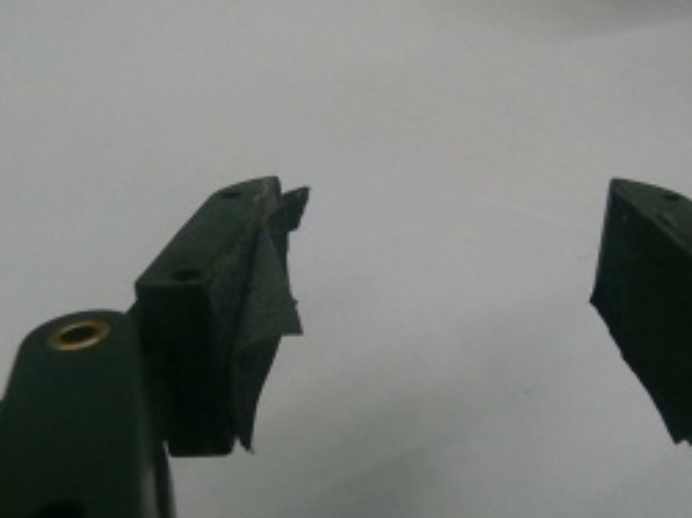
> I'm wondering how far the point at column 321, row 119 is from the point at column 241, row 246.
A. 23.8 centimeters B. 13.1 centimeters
B
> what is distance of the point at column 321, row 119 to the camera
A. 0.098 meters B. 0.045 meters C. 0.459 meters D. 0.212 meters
D
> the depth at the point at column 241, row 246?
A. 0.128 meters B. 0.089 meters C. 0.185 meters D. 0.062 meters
B
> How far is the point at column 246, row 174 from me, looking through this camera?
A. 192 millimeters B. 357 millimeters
A
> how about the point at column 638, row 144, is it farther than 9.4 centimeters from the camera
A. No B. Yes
B
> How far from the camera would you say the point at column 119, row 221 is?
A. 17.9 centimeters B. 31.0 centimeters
A
